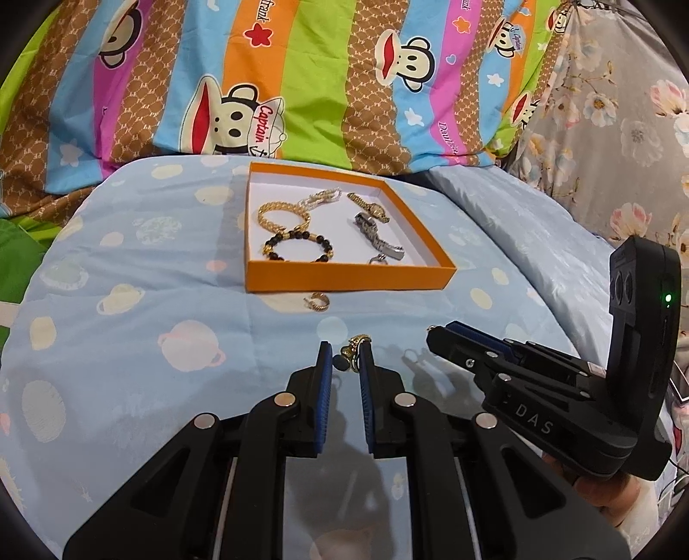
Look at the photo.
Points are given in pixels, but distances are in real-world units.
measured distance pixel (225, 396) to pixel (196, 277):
10.5 centimeters
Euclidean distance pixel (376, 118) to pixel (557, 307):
53.7 centimeters
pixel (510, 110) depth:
76.1 centimeters
